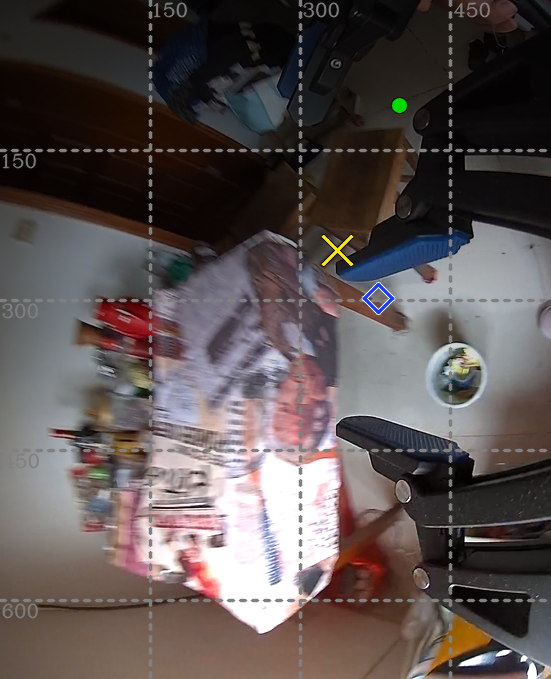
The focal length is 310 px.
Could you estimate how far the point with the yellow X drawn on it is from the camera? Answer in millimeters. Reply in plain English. In camera coordinates, the point with the yellow X drawn on it has a depth of 1140 mm.
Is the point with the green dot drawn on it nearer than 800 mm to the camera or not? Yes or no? no
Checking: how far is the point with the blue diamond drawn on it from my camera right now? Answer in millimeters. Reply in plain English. The scene depth at the point with the blue diamond drawn on it is 1149 mm.
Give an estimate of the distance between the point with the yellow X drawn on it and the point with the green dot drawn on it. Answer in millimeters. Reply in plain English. distance from the point with the yellow X drawn on it to the point with the green dot drawn on it is roughly 906 mm
